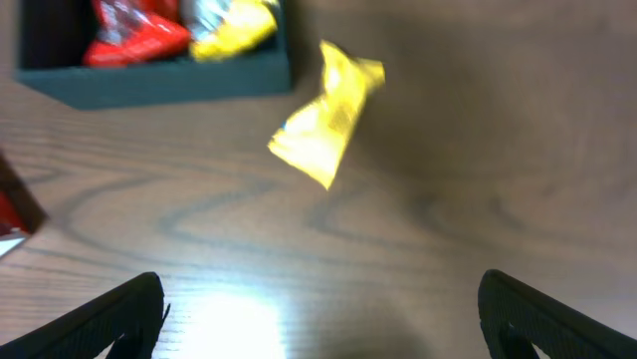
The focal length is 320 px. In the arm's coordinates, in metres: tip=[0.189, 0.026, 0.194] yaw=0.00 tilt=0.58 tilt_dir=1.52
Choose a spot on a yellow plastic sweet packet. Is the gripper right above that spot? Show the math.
Yellow plastic sweet packet: at (311, 141)
Spot straight below the gripper: (308, 250)
Offset right in the picture ≈ 0.001 m
Offset up in the picture ≈ 0.098 m
Picture right, in the arm's axes = (cos(yaw), sin(yaw)) = (cos(0.00), sin(0.00)) = (1.000, 0.000)
Picture up, in the arm's axes = (-sin(yaw), cos(yaw)) = (0.000, 1.000)
Move = offset right · picture right + offset up · picture up = 0.001 · (1.000, 0.000) + 0.098 · (0.000, 1.000) = (0.001, 0.098) m
Target = tip + move = (0.189, 0.026) + (0.001, 0.098) = (0.190, 0.124) m
Length of the move = √(0.001² + 0.098²) = 0.098 m
Lined up (within 0.02 m)? 0.098 ≥ 0.02, so no
